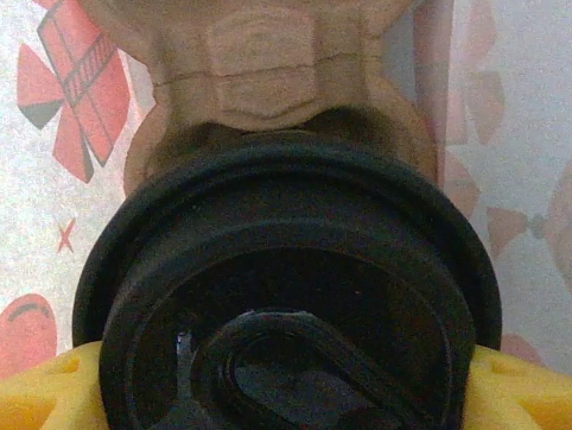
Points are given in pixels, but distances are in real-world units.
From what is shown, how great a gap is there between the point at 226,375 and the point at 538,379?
0.172 feet

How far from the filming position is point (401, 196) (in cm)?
8.8

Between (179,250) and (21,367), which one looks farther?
(21,367)

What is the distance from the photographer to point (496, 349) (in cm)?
9.9

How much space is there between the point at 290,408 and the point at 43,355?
6.5 cm

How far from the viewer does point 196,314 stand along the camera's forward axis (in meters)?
0.081

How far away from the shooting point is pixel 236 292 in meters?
0.081

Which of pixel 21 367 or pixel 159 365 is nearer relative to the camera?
pixel 159 365

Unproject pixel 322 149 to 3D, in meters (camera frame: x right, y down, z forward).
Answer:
(0.007, -0.012, 0.084)

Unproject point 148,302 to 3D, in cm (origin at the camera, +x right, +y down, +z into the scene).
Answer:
(-2.3, 1.4, 7.7)

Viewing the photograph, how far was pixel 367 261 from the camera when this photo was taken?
77mm

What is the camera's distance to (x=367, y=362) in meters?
0.084

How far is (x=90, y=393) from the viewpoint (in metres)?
0.078

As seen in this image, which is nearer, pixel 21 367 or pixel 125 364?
pixel 125 364

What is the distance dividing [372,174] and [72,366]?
6.4cm

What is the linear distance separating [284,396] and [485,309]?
0.147 ft

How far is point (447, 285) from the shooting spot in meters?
0.079

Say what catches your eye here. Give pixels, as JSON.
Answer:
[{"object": "brown pulp cup carrier", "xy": [255, 29]}]
